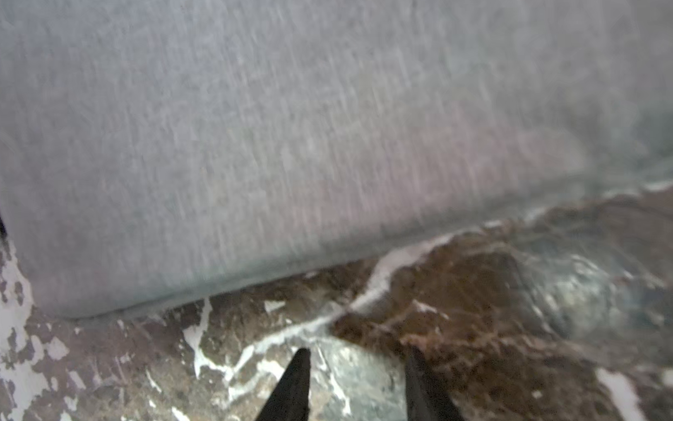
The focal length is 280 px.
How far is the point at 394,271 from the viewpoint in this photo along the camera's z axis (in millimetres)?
96

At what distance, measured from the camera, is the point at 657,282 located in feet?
0.23

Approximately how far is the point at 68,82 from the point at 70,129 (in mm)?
14

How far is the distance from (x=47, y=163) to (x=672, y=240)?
7.72 inches

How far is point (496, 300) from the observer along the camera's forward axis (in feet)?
0.28

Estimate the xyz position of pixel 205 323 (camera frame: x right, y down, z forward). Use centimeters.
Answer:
(-6.0, 4.8, 13.4)

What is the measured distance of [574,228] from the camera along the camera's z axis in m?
0.07

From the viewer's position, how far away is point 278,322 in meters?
0.12

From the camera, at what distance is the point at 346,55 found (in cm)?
6.3

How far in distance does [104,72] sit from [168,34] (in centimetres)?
2.8

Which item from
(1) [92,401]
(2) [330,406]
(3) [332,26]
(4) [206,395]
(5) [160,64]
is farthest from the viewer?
(1) [92,401]

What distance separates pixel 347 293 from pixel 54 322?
19.4 centimetres

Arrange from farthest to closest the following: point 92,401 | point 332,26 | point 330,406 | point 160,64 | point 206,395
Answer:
1. point 92,401
2. point 206,395
3. point 330,406
4. point 160,64
5. point 332,26

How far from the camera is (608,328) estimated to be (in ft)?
0.24

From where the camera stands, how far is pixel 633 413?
7.5 centimetres

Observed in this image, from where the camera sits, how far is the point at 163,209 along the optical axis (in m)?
0.09

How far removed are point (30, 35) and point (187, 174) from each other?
0.08 m

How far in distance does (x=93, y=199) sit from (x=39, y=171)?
2.9 cm

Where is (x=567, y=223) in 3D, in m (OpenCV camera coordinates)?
(0.066, 0.003, 0.075)

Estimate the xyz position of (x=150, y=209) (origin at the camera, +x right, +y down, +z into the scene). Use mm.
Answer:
(-57, 0, 90)

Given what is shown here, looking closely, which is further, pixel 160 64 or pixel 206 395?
pixel 206 395

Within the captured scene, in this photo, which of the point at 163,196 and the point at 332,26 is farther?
the point at 163,196

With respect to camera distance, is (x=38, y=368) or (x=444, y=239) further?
(x=38, y=368)
